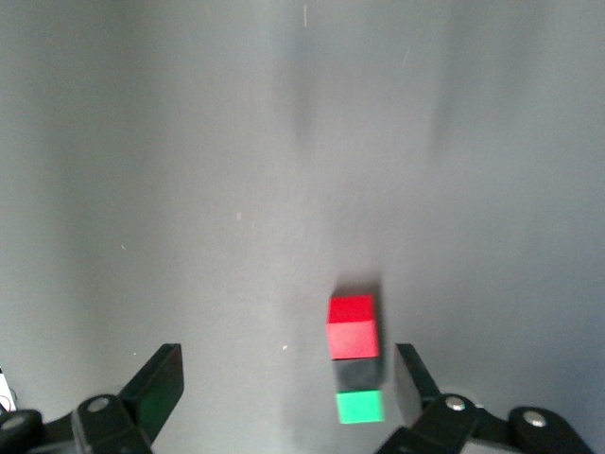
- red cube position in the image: (352,326)
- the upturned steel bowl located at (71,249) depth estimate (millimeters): upturned steel bowl not visible
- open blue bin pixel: open blue bin not found
